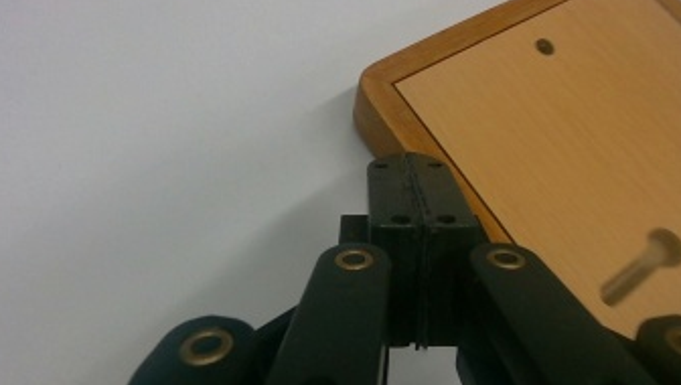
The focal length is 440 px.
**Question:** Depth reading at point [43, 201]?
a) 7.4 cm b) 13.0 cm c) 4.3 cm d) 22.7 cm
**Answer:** b

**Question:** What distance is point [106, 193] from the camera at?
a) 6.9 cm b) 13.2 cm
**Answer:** b

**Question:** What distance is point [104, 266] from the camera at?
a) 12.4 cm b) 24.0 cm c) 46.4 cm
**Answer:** a

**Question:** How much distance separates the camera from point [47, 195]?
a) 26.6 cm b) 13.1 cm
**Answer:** b

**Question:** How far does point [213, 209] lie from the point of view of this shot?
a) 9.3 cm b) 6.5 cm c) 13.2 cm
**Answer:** c

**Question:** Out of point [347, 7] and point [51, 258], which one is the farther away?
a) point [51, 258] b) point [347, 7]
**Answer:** b

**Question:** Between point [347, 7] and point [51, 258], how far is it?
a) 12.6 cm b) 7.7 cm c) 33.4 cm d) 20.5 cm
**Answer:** a

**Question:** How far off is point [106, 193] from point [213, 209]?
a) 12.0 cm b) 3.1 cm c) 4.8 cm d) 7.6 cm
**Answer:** b

